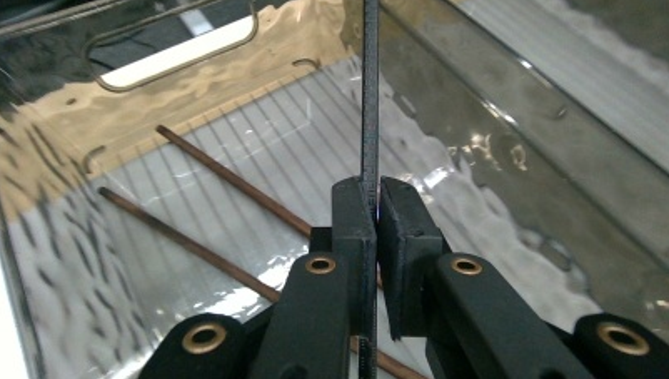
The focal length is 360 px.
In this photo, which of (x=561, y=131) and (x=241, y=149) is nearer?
(x=561, y=131)

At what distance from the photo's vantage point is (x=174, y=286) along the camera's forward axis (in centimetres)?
17.0

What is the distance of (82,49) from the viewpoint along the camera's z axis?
162 millimetres

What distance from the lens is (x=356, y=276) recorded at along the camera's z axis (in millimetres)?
78

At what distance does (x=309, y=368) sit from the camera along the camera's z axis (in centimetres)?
4.9

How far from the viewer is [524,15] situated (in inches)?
10.45

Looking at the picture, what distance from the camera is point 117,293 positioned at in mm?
155

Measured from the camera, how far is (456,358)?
0.07m

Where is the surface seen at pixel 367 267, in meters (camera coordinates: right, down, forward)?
(0.007, 0.017, 0.079)

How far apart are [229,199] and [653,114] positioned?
0.26 m

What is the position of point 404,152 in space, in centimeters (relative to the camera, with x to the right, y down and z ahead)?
(3.8, -2.0, 19.8)

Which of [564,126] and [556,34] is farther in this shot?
[556,34]

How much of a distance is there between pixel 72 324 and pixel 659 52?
0.35m

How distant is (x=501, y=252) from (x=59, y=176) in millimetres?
204

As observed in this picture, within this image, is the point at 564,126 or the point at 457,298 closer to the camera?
the point at 457,298

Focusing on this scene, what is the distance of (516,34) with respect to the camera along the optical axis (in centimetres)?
25.7

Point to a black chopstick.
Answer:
[369,102]

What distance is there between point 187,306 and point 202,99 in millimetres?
116
